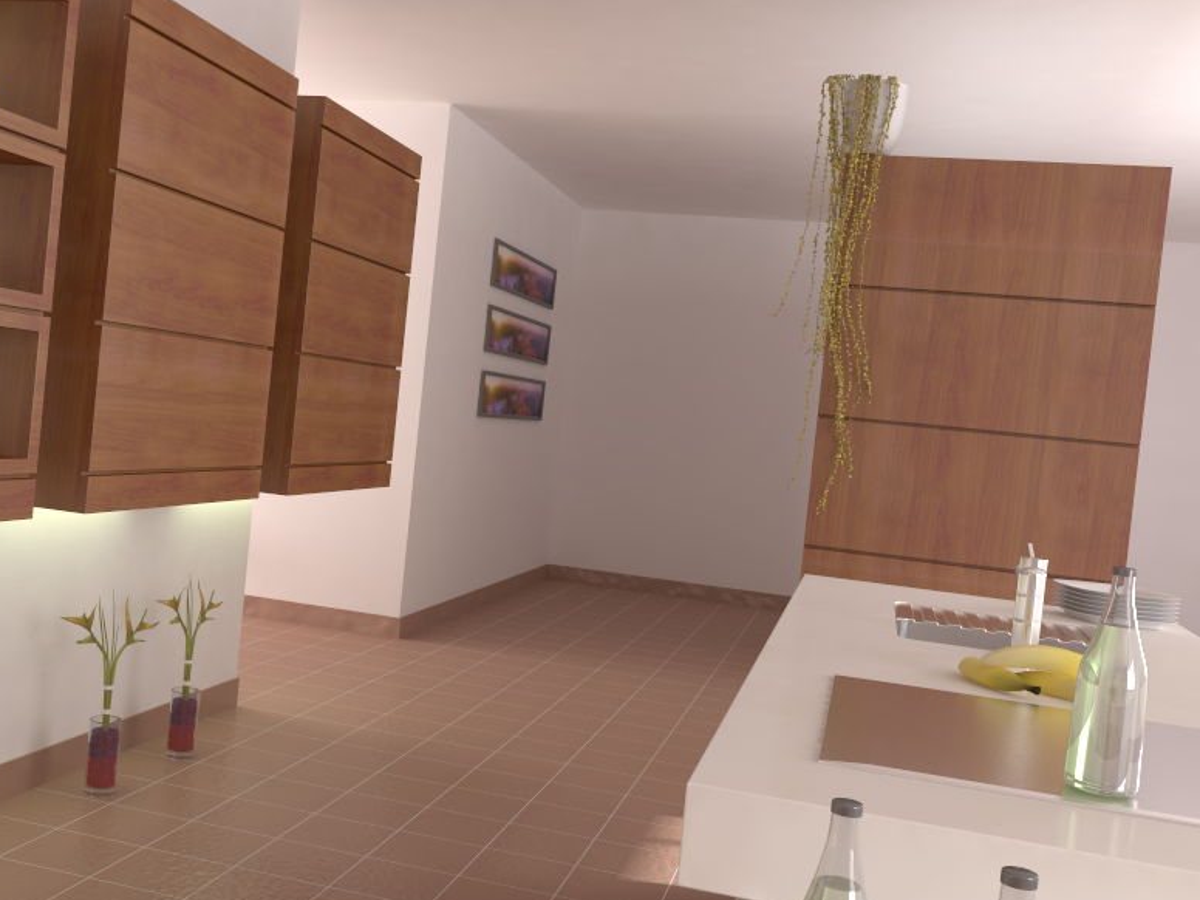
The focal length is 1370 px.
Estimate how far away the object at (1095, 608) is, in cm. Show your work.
Opposite edges: (1057, 600), (1179, 614)
Actual span ~ 26.8 cm
Apparent span = sqrt((1179 - 1057)**2 + (614 - 600)**2) = 123 px
Depth = focal length * actual span / apparent span = 1370 * 26.8 / 123 = 298.5 cm
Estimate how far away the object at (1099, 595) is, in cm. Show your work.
Opposite edges: (1052, 595), (1180, 604)
Actual span ~ 28.1 cm
Apparent span = sqrt((1180 - 1052)**2 + (604 - 595)**2) = 128 px
Depth = focal length * actual span / apparent span = 1370 * 28.1 / 128 = 300.8 cm
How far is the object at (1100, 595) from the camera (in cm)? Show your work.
Opposite edges: (1052, 594), (1180, 602)
Actual span ~ 28.0 cm
Apparent span = sqrt((1180 - 1052)**2 + (602 - 594)**2) = 128 px
Depth = focal length * actual span / apparent span = 1370 * 28.0 / 128 = 299.7 cm
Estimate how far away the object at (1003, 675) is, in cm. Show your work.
Opposite edges: (959, 664), (1036, 692)
Actual span ~ 12.0 cm
Apparent span = sqrt((1036 - 959)**2 + (692 - 664)**2) = 82 px
Depth = focal length * actual span / apparent span = 1370 * 12.0 / 82 = 200.5 cm
